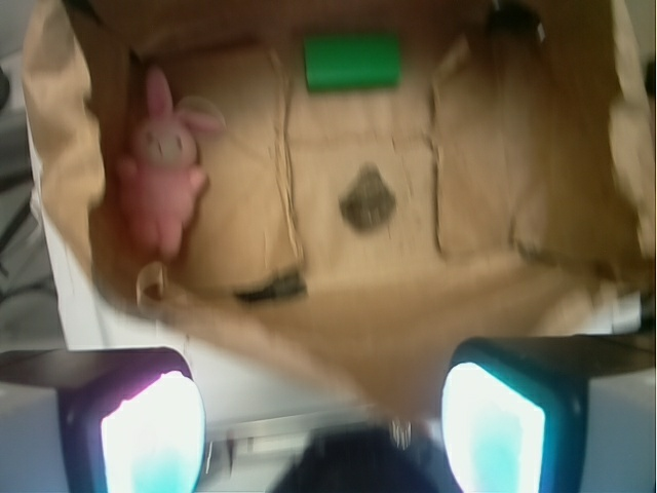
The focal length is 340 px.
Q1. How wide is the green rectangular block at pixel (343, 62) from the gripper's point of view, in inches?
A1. 1.4 in.

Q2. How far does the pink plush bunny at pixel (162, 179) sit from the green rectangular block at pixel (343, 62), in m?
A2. 0.142 m.

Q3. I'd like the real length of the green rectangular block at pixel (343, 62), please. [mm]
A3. 63 mm.

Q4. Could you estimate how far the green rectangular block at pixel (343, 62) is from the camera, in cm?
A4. 22.2 cm.

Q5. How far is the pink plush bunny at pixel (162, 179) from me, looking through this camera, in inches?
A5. 8.4 in.

